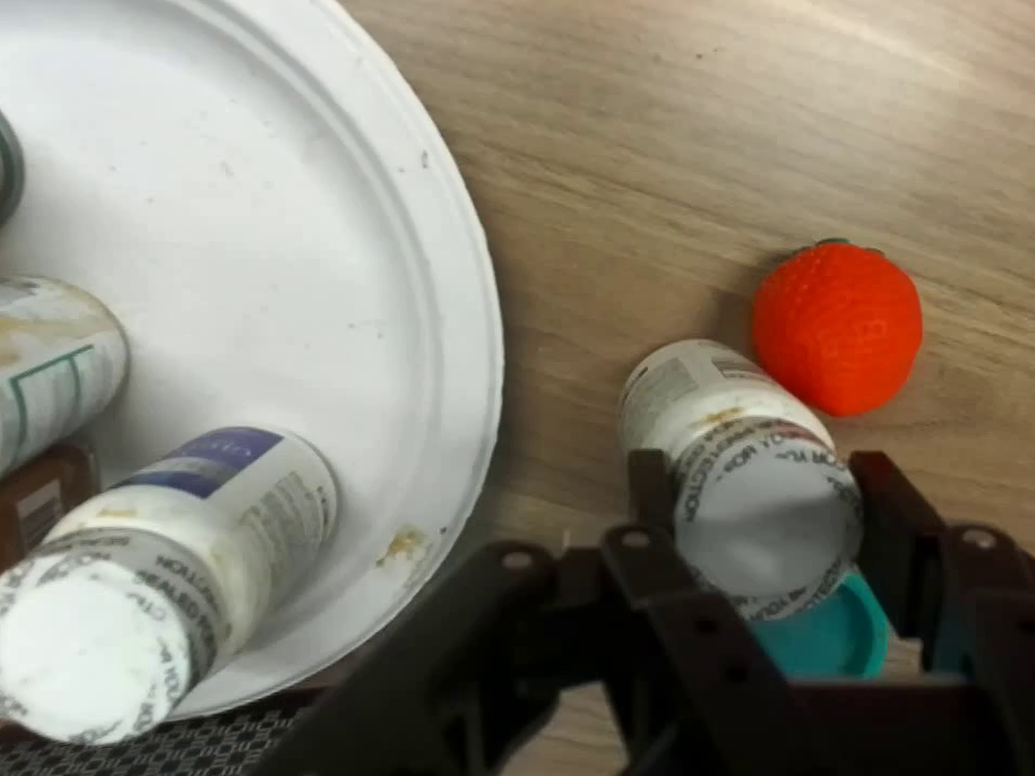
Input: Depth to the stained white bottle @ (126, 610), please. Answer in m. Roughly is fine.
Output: 0.15 metres or so.
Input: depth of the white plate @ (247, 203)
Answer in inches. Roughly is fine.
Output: About 8 inches from the camera.
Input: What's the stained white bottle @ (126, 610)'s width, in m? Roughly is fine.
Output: About 0.04 metres, judging by the image.
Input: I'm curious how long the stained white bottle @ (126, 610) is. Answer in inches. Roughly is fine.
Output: Around 3 inches, longest side.
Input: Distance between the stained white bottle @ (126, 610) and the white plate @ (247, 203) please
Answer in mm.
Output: About 110 millimetres, straight-line.
